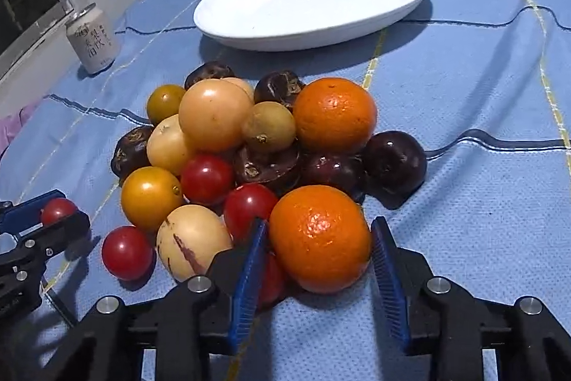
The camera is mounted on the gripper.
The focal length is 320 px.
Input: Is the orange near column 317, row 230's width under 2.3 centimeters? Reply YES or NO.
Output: NO
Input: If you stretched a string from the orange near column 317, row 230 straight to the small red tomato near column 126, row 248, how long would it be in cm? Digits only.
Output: 10.7
